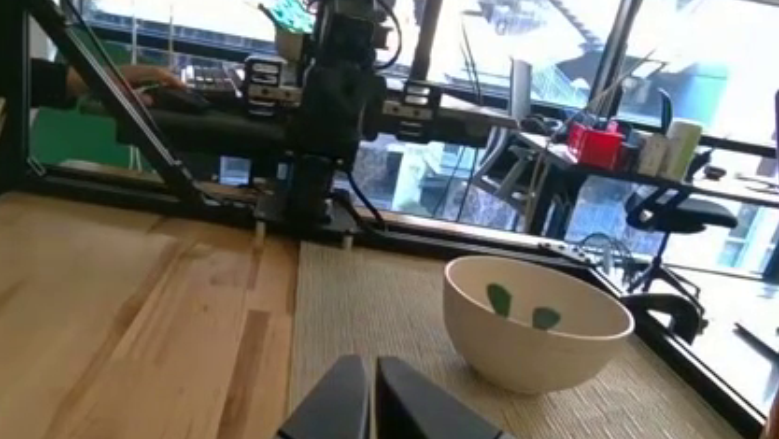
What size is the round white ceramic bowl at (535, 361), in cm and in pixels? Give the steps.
Physical size ≈ 12.7 cm
Edges: (443, 300), (611, 357)
Size in pixels = √((611 - 443)² + (357 - 300)²) = 177 px
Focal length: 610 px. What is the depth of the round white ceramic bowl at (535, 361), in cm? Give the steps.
Distance = focal length · physical size / size in pixels = 610 · 12.7 / 177 = 43.8 cm
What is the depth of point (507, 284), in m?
0.54
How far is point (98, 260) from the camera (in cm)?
58.1
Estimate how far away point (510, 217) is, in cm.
312.8
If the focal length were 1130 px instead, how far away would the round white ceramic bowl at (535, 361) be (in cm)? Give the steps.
Distance = focal length · physical size / size in pixels = 1130 · 12.7 / 177 = 81.1 cm
